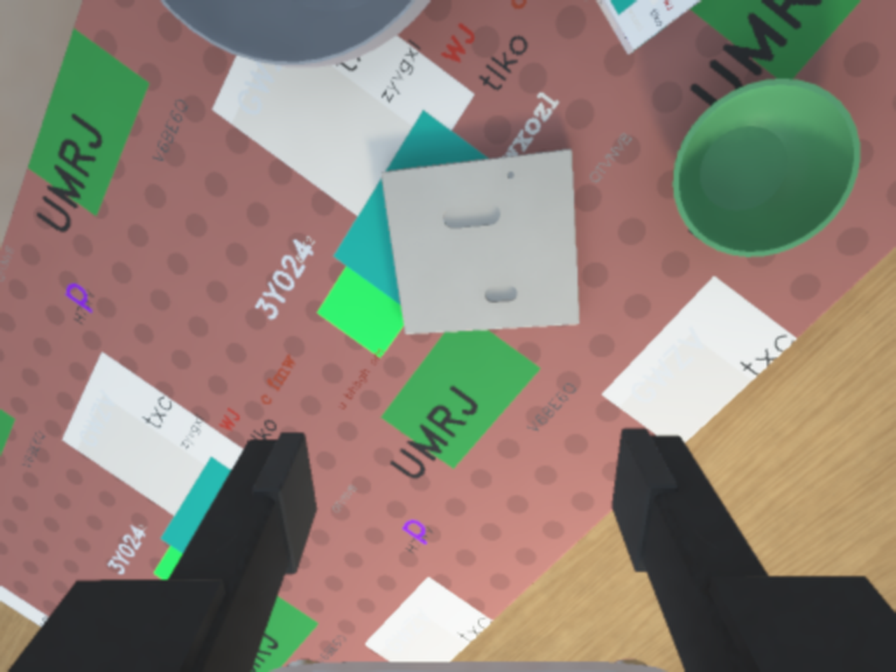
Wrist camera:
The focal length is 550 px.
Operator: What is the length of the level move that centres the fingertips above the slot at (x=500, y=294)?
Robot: 34 millimeters
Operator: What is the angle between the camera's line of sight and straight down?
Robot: 22 degrees
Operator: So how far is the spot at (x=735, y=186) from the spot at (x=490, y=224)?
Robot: 153 millimeters
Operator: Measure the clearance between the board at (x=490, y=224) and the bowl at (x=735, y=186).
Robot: 59 millimeters
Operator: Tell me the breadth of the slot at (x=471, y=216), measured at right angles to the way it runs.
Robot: 14 millimeters
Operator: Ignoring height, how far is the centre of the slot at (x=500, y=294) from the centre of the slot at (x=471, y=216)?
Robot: 57 millimeters
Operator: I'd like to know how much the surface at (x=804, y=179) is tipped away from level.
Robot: 49 degrees
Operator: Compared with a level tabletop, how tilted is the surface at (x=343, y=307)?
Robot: 0 degrees
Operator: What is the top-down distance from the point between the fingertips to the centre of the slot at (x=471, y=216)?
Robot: 40 millimeters
